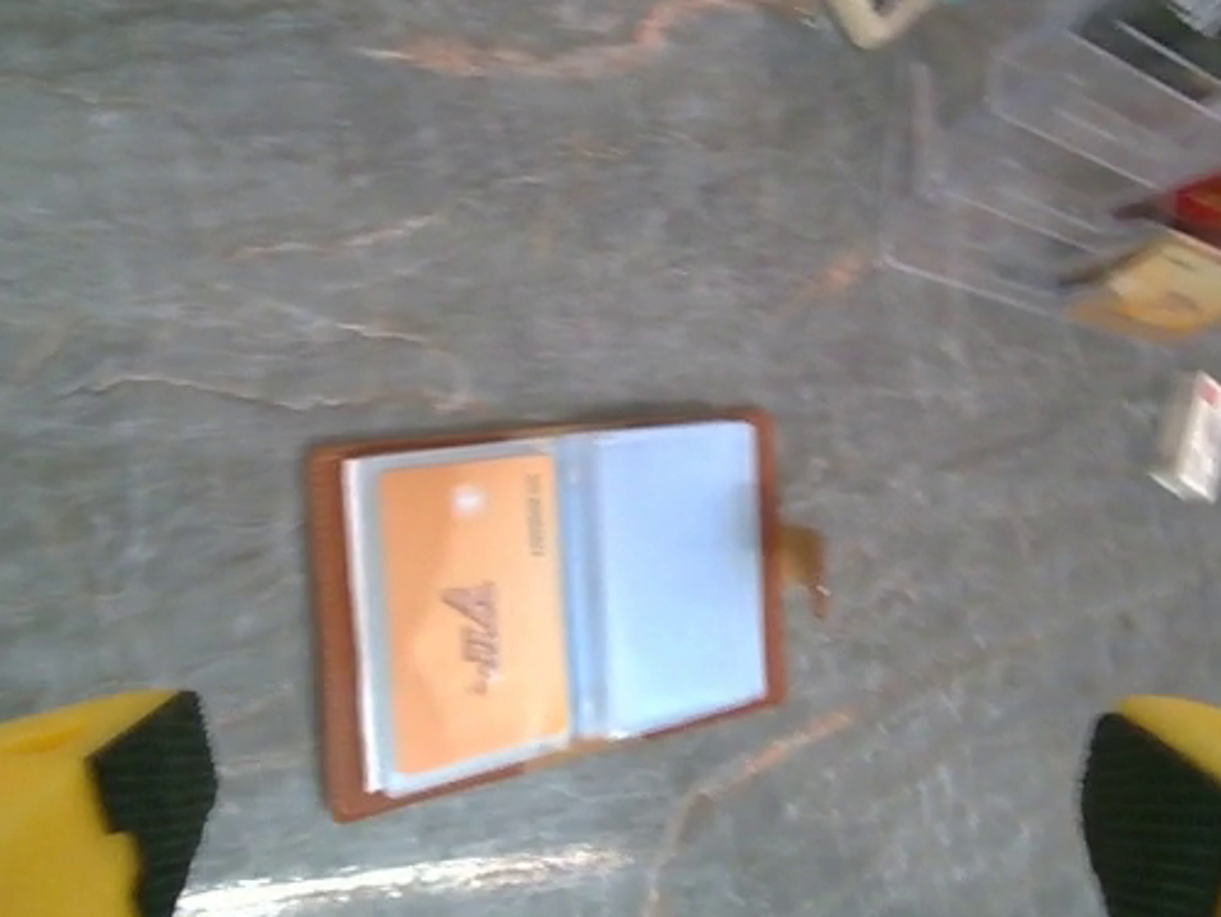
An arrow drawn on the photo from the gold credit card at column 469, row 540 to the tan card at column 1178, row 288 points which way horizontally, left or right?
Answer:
Right
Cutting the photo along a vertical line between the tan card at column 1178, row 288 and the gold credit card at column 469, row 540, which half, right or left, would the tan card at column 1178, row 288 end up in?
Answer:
Right
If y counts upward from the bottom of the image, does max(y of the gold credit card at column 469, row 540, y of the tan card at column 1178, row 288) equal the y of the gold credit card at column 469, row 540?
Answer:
No
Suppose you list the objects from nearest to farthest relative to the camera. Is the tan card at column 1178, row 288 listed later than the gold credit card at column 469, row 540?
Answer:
Yes
